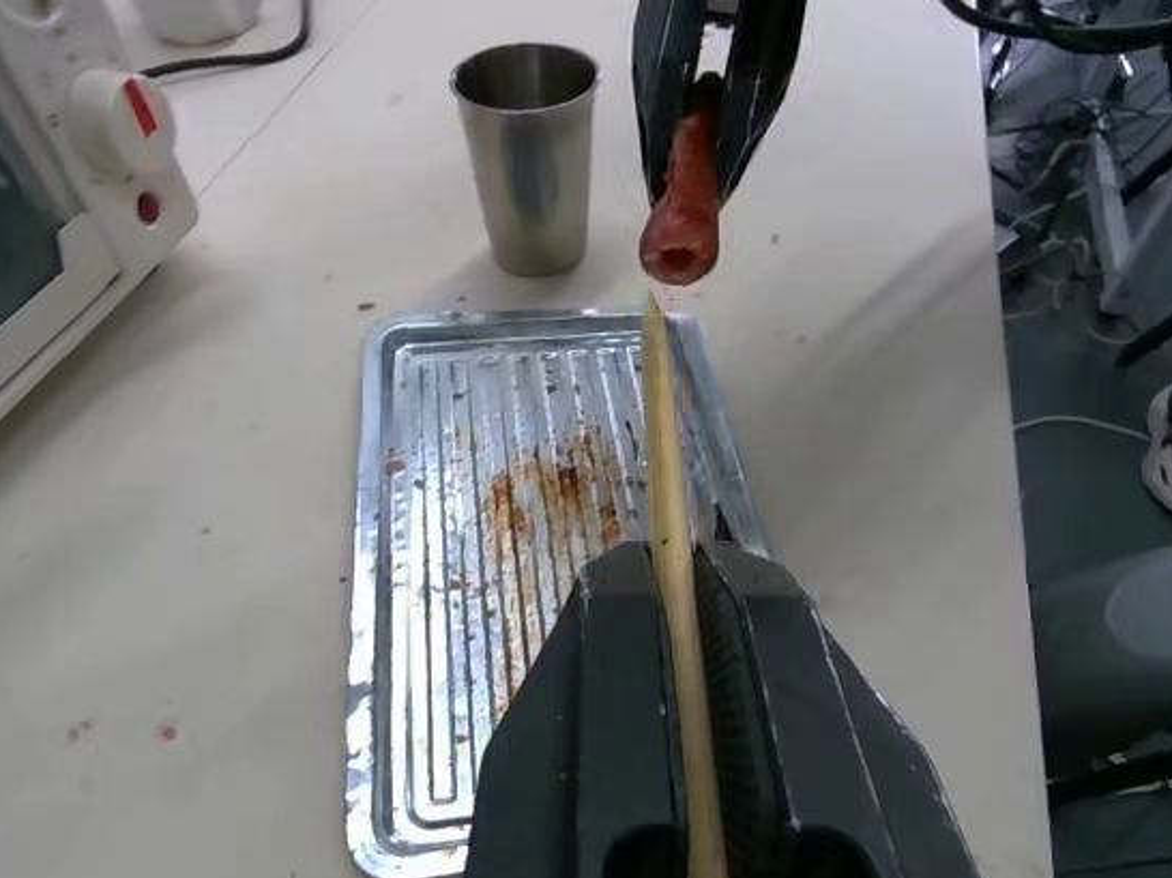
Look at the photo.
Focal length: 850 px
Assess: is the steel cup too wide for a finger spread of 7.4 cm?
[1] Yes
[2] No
2
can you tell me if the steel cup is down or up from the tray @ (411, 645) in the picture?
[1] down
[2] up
2
